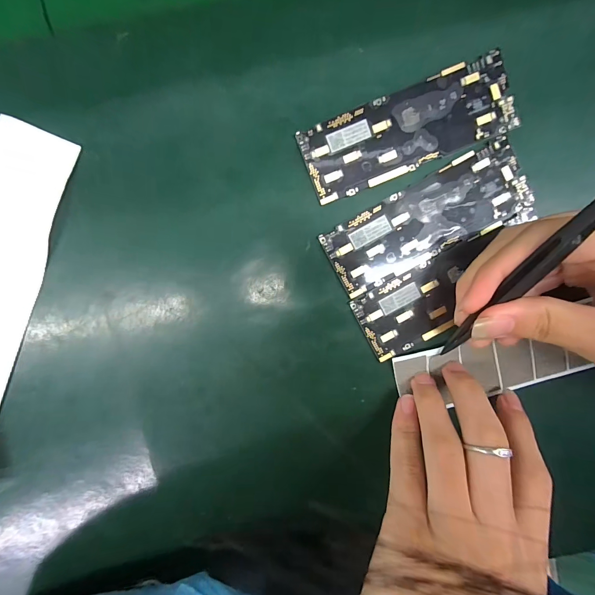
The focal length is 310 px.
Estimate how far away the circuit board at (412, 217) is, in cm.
19.1
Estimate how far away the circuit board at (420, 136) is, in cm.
18.4
